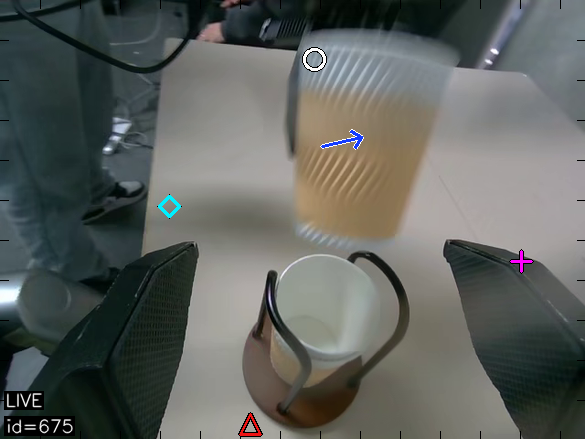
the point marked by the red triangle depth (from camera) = 278 mm.
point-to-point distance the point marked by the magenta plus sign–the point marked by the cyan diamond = 369 mm.
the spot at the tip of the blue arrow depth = 149 mm.
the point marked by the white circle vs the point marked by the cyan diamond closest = The point marked by the white circle.
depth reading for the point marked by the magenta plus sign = 77 mm.
